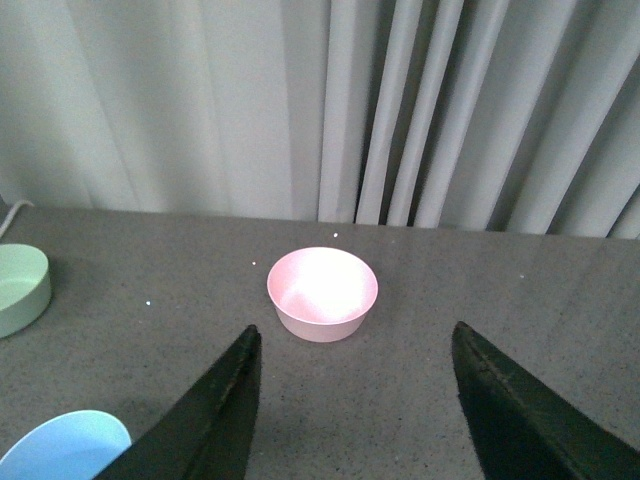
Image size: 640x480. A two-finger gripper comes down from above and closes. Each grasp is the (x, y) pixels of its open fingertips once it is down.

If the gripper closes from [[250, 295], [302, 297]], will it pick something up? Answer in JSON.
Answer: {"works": true}

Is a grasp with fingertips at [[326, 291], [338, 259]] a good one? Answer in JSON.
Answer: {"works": true}

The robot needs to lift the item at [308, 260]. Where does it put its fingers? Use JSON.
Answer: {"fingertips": [[248, 293], [305, 297]]}

